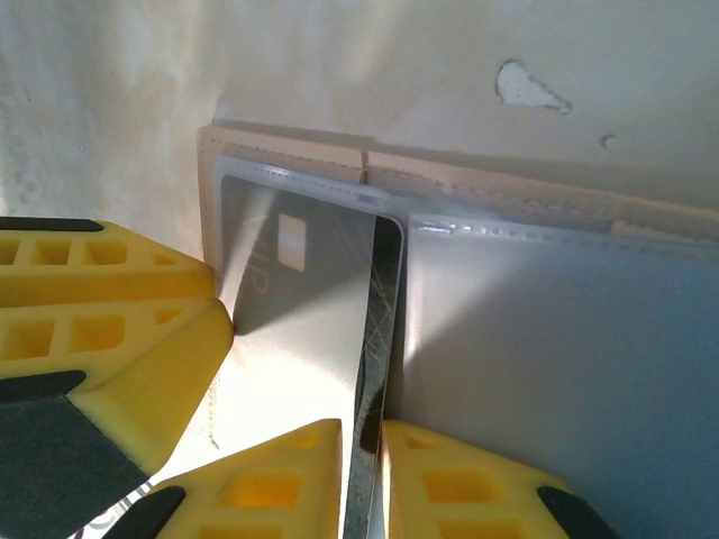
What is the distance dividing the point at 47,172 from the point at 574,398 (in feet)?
0.81

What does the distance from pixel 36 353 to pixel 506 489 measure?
0.10 meters

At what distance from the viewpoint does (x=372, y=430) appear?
0.10 m

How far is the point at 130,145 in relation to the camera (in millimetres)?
149

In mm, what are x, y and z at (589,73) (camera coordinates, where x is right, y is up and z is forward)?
(30, 27, 58)

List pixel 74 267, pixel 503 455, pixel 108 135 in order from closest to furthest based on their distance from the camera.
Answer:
pixel 503 455, pixel 74 267, pixel 108 135

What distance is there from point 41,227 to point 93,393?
0.199 feet

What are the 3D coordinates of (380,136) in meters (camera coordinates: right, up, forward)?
(0.004, 0.026, 0.082)

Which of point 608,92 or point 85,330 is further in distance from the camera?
point 85,330

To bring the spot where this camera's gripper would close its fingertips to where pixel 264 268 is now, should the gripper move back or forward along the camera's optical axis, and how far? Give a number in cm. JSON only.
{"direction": "forward", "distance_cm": 2.0}

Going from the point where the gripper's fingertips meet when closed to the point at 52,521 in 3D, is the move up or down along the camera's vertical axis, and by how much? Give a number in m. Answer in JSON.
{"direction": "down", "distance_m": 0.019}

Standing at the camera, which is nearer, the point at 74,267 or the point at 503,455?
the point at 503,455

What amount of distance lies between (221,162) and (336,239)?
43mm

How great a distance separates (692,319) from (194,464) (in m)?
0.19

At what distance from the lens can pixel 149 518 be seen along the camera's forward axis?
5.7 centimetres

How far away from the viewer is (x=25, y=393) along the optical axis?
0.254 feet

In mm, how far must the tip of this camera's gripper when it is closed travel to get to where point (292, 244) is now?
46

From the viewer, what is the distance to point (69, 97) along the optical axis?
0.568ft

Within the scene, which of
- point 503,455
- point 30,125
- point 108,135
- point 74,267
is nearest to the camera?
point 503,455

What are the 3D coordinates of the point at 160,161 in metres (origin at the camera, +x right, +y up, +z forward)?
(-0.063, 0.036, 0.139)

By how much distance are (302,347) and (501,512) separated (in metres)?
0.06

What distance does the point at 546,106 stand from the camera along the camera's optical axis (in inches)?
2.45

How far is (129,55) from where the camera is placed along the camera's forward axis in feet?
0.44

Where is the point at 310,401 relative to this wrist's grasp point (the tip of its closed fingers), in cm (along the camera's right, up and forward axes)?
(-1.3, 0.2, 2.1)

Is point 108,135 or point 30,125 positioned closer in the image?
point 108,135

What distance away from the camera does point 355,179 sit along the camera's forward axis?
8.7 centimetres

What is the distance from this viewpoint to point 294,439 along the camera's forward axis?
80 millimetres
